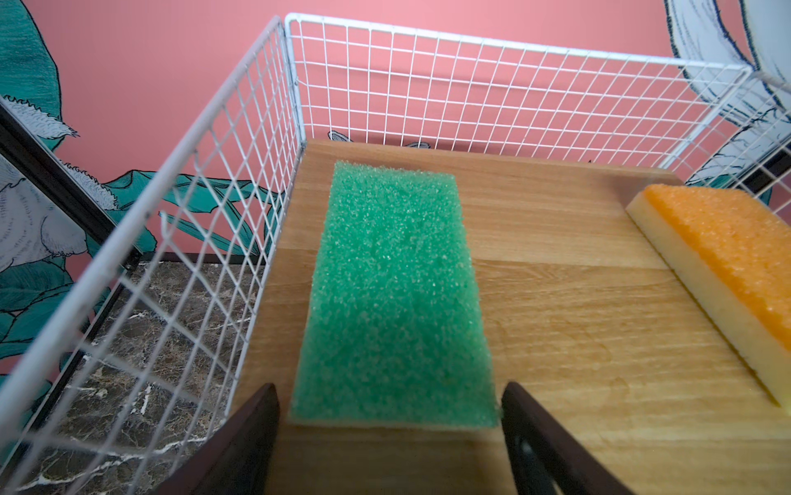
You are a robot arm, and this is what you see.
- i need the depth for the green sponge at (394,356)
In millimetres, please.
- 94 mm
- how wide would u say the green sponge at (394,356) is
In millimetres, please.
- 64 mm
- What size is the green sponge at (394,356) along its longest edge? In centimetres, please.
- 11.2 cm
